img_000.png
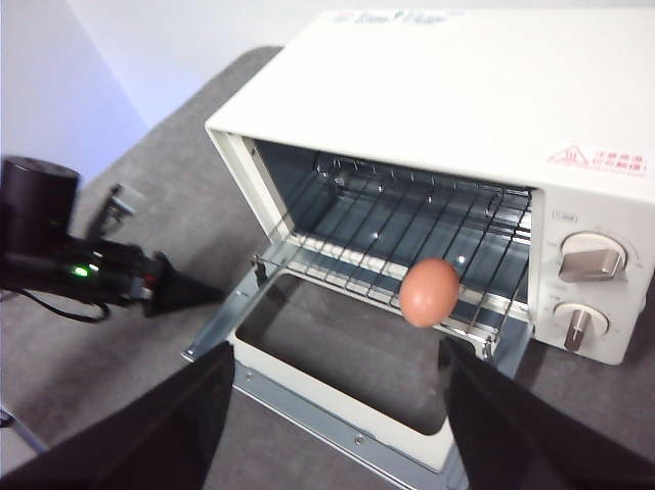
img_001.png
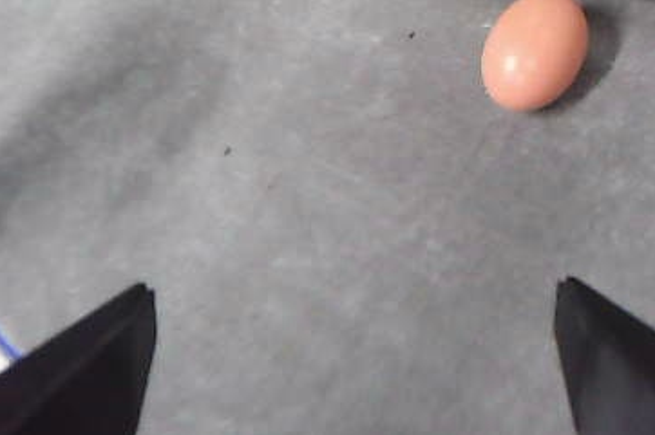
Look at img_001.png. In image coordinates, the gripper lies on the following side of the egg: left.
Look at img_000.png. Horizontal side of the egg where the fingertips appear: left
